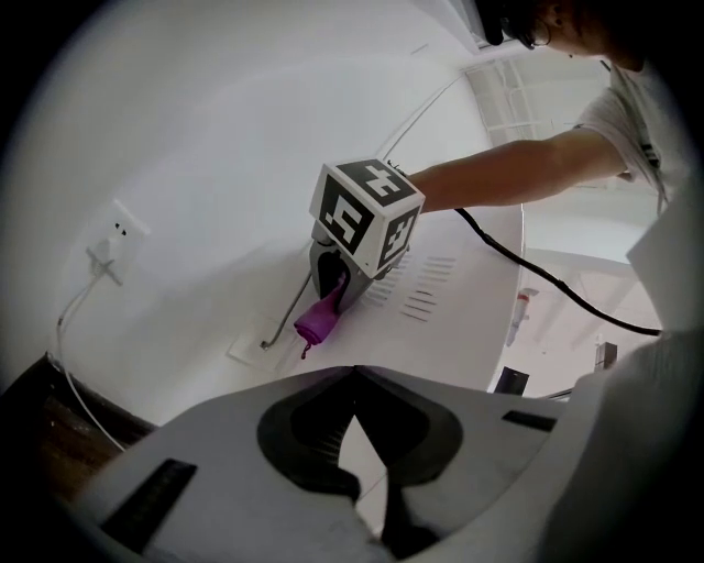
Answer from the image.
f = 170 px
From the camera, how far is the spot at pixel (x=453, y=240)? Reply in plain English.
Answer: Around 26.4 centimeters.
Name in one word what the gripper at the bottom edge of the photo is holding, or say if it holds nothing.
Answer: Nothing
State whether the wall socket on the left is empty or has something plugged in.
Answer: Something plugged in
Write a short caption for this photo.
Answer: Marker-topped gripper holding purple fabric
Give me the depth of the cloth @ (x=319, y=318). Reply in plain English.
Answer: It's about 22.6 centimeters away.
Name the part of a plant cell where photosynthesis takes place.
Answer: The chloroplast
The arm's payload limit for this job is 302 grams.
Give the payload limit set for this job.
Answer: The payload limit is 302 grams.
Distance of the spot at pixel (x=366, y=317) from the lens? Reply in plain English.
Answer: It's 27.6 centimeters away.
